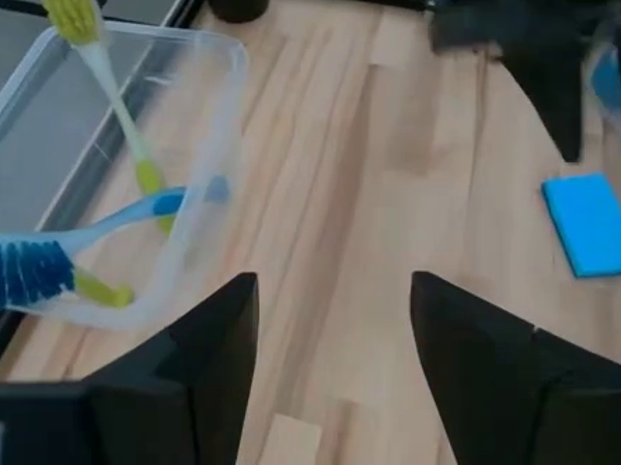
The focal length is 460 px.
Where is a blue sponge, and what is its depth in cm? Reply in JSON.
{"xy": [599, 241], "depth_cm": 43.2}
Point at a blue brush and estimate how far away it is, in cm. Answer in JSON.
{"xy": [7, 269], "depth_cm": 26.1}
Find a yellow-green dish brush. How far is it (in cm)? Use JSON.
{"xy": [73, 10], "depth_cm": 35.3}
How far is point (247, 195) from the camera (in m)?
0.48
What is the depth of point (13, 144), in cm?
37.2
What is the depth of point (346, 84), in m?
0.56
